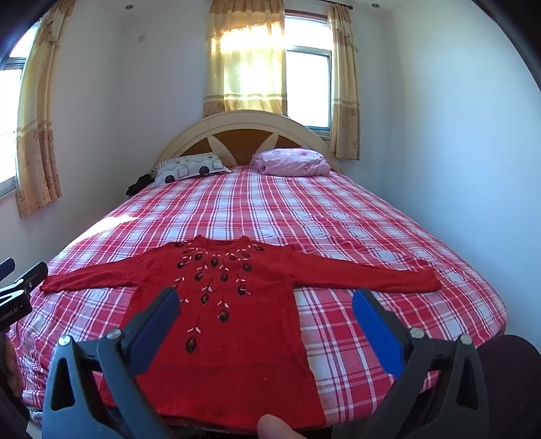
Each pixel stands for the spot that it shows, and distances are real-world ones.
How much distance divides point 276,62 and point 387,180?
5.735 ft

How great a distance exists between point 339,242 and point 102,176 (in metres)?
2.225

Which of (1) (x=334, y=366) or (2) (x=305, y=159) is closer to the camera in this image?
(1) (x=334, y=366)

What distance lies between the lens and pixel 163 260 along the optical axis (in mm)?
533

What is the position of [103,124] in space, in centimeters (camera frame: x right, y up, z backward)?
(-168.6, 112.1, -147.1)

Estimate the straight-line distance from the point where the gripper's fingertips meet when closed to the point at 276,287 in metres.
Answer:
0.316

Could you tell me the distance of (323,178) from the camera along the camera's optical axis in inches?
59.12

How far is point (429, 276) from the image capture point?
422mm

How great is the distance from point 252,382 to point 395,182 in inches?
91.73

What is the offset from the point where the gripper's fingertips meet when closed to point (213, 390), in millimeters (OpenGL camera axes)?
(-76, -200, -104)

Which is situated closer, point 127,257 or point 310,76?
point 127,257

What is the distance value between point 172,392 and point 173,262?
36.5cm

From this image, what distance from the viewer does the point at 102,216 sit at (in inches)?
64.59

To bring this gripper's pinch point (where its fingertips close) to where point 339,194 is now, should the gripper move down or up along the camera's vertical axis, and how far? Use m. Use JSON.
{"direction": "up", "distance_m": 0.248}

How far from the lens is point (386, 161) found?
78.71 inches

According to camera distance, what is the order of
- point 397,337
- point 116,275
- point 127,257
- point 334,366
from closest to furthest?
point 397,337 → point 334,366 → point 116,275 → point 127,257

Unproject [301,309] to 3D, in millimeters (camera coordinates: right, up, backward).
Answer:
(73, -155, -385)

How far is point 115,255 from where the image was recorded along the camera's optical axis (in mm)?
559

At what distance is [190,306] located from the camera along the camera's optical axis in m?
0.395

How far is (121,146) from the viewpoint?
1.741 metres

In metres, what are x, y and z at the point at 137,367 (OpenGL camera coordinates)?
(-0.050, -0.054, -0.057)

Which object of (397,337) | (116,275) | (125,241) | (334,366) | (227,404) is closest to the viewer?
(397,337)

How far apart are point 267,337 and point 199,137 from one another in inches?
75.66

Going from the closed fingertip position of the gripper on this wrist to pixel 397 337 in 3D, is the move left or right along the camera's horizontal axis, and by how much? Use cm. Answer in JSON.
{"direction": "right", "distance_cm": 5.2}

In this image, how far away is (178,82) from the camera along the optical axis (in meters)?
1.547

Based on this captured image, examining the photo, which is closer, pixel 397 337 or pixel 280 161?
pixel 397 337

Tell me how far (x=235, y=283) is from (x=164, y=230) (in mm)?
410
